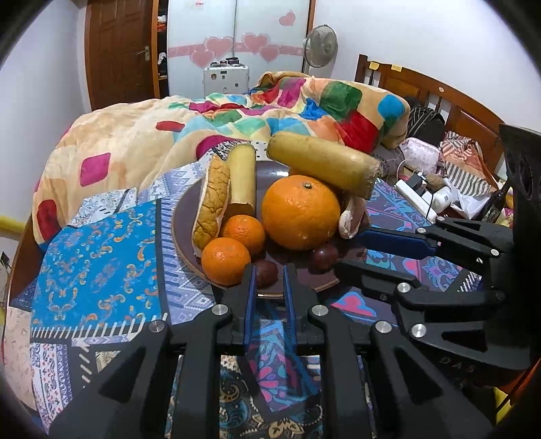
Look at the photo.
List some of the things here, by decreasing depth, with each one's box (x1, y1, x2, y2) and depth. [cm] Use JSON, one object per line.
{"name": "white case", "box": [203, 64, 249, 96], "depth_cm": 131.5}
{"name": "black backpack", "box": [405, 97, 445, 149], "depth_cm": 74.8}
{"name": "white power strip", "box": [395, 180, 437, 223], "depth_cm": 58.3}
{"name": "colorful patchwork blanket", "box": [32, 72, 409, 247], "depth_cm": 38.0}
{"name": "brown round plate", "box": [172, 161, 366, 299], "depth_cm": 25.7}
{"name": "yellow cylindrical food", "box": [225, 144, 256, 219], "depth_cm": 21.8}
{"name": "large orange fruit", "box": [221, 214, 265, 256], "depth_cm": 15.7}
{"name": "yellow bread slice", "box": [192, 155, 231, 257], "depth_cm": 14.8}
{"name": "yellow cylindrical food", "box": [267, 132, 380, 200], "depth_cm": 14.8}
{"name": "large orange fruit", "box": [261, 175, 340, 250], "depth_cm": 14.7}
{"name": "dark red grape", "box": [254, 260, 278, 289], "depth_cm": 13.7}
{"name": "large orange fruit", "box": [201, 237, 251, 286], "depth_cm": 12.6}

